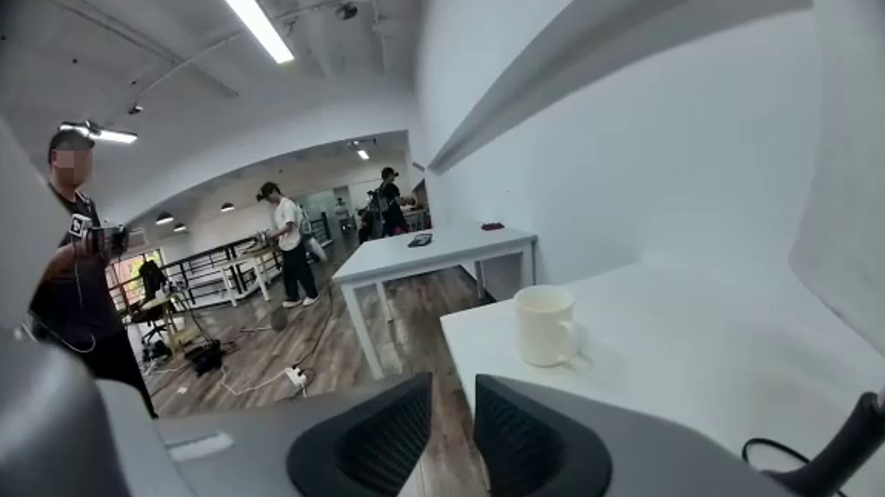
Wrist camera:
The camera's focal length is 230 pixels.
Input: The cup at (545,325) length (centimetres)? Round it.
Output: 12 cm.
